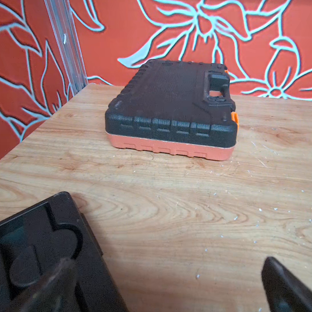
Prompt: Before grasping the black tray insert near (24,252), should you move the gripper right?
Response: no

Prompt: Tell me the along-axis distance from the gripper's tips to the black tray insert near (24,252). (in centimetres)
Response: approx. 4.4 cm

